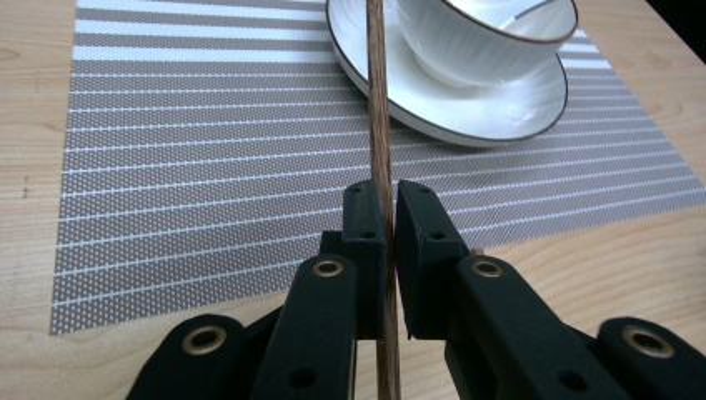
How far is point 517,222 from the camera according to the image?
22.7 cm

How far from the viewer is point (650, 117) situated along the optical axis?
1.087ft

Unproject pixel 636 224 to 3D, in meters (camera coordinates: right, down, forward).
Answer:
(0.204, 0.017, 0.257)

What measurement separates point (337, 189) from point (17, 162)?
0.153 m

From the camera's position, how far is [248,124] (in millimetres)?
212

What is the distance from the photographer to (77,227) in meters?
0.161

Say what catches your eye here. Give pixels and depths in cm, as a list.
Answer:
- white bowl [475, 39]: 19.9 cm
- grey striped placemat [190, 157]: 19.2 cm
- white saucer [500, 104]: 26.8 cm
- thin brown wooden stick [378, 100]: 11.8 cm

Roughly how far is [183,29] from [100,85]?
0.067 meters

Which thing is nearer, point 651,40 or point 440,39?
point 440,39

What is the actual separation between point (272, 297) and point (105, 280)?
7.1 cm

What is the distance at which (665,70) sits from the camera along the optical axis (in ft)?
1.262

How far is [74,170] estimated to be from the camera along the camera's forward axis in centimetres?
17.3

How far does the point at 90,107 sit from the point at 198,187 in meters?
0.075

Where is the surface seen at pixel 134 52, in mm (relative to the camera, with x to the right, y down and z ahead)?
(-132, -89, 215)

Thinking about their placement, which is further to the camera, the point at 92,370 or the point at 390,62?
the point at 390,62

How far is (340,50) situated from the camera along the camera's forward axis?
0.708 feet

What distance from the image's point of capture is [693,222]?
27.5 centimetres
